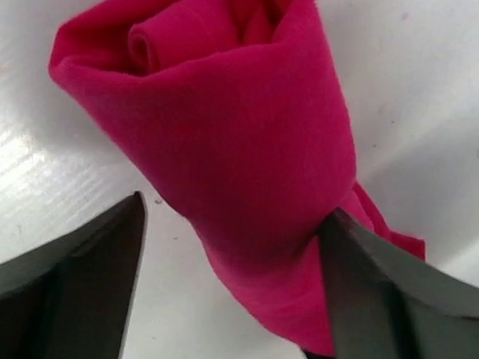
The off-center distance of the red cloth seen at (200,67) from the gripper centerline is 0.2 inches left.
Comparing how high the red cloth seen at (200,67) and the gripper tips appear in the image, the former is higher.
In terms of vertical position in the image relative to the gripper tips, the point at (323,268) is further down.
